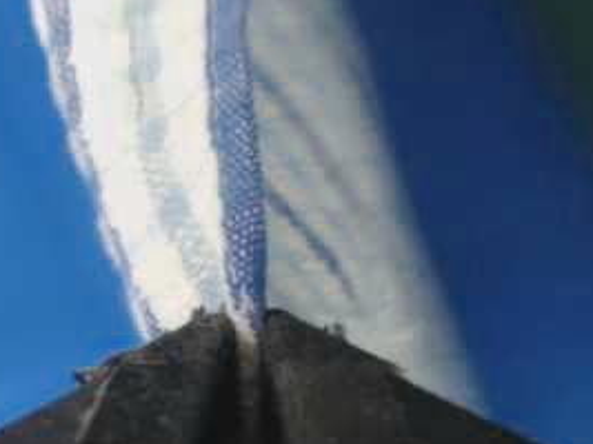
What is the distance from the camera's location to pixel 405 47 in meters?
0.44

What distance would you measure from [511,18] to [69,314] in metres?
0.17

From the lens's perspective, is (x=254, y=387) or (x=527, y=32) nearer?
(x=254, y=387)

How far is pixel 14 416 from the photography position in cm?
38.3

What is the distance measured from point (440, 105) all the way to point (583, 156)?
4.6 centimetres

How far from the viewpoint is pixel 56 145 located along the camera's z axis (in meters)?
0.41

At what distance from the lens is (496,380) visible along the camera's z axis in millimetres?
409

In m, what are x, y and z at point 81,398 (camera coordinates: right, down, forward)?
(-0.017, 0.014, 0.111)

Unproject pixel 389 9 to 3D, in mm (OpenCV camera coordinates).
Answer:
(29, -65, 448)

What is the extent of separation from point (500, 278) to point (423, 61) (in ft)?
0.24

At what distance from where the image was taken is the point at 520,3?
45.8 cm

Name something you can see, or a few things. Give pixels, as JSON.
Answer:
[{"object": "towel", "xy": [145, 18]}]

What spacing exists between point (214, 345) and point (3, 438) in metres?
0.03

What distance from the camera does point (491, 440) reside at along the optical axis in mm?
102

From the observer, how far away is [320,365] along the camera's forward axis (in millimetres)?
122

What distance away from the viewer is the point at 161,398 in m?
0.11
